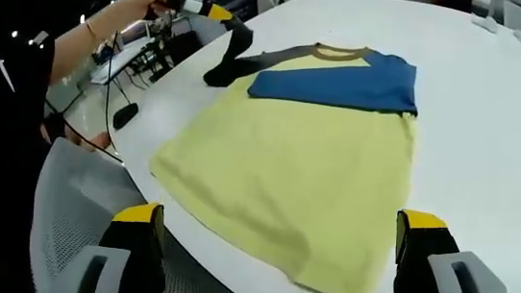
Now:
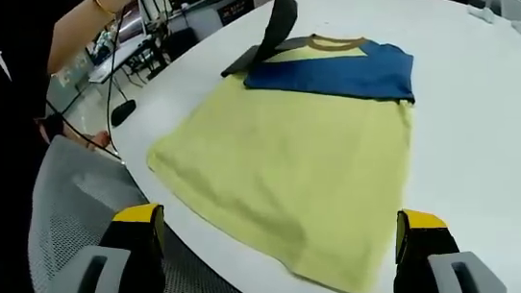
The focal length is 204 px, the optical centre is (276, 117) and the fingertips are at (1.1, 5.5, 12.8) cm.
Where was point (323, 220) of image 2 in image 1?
[325, 231]
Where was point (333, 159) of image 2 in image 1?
[335, 171]
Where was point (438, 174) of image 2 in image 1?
[440, 186]
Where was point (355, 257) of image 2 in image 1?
[355, 267]
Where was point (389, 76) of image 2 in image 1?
[393, 88]
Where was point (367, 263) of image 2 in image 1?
[367, 273]
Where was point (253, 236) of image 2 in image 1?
[256, 246]
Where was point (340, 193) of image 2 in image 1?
[342, 204]
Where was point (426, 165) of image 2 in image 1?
[427, 177]
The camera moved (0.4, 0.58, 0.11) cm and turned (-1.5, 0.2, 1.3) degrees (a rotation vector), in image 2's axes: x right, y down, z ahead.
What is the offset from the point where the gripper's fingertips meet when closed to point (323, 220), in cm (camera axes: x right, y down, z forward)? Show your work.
In image 1: (325, 231)
Lens distortion: too large to triangulate
Depth ≈ 16.7 cm
Right of the camera ≈ 4.3 cm
Down from the camera ≈ 9.6 cm
From the fingertips = (right, down, depth) - fingertips = (4.3, 9.6, 16.7) - (1.1, 5.5, 12.8) = (3.2, 4.1, 3.9) cm
Between the fingers? no
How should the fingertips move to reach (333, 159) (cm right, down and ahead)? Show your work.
In image 1: (335, 171)
Lens distortion: small
Without the rotation = (335, 171) rotated by (1.5, -0.2, -1.3) degrees = (335, 164)
Disparity in y = 164 - 159 = 5 px, too small to triangulate
Depth ≈ 21.4 cm
Right of the camera ≈ 6.2 cm
Down from the camera ≈ 4.7 cm
From the fingertips = (right, down, depth) - fingertips = (6.2, 4.7, 21.4) - (1.1, 5.5, 12.8) = (5.1, -0.8, 8.6) cm
Between the fingers? no
